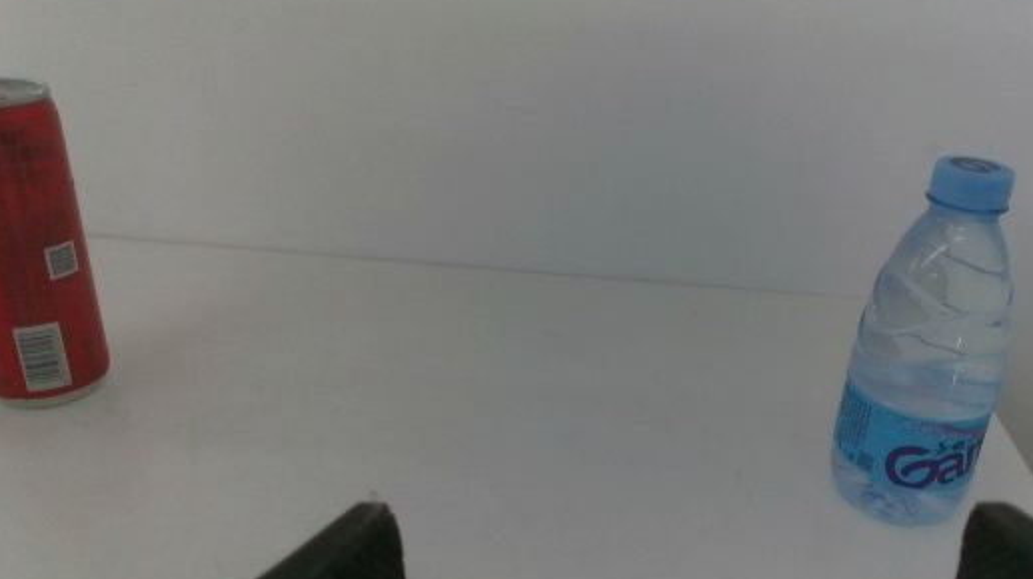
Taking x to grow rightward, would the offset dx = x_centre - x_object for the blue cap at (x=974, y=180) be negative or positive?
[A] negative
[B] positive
[A]
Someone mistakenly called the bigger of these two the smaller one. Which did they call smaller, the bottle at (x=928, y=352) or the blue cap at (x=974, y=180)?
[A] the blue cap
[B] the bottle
[B]
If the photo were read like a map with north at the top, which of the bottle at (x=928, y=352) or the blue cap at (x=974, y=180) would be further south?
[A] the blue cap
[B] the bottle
[B]
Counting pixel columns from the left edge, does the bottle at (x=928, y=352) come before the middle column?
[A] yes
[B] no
[B]
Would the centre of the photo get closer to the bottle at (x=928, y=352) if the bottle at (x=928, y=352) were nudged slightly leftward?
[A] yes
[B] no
[A]
